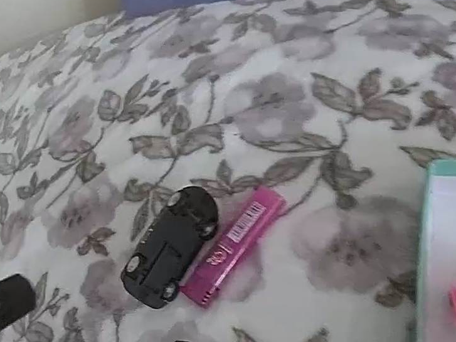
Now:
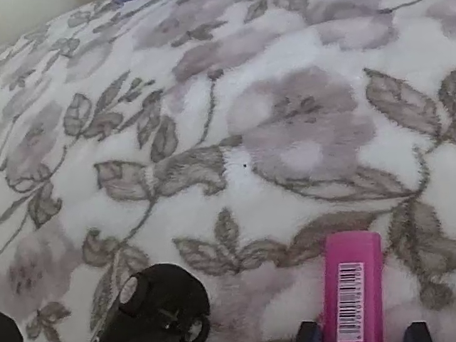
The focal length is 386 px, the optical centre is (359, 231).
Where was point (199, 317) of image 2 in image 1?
[212, 221]
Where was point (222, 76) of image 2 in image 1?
[218, 79]
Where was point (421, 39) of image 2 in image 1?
[351, 51]
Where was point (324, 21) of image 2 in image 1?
[287, 40]
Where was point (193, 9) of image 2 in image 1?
[192, 28]
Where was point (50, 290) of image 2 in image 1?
[98, 221]
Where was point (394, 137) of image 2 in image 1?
[327, 115]
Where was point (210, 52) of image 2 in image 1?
[208, 62]
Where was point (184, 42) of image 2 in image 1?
[189, 54]
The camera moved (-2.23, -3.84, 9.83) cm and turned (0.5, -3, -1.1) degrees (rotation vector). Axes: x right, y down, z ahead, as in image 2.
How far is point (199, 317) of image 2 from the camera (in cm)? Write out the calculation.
Same point in image 1: (212, 221)
Lens distortion: too large to triangulate
Estimated depth ≈ 12.5 cm
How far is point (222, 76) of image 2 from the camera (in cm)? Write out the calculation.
Same point in image 1: (218, 79)
Lens distortion: too large to triangulate
Estimated depth ≈ 19.0 cm
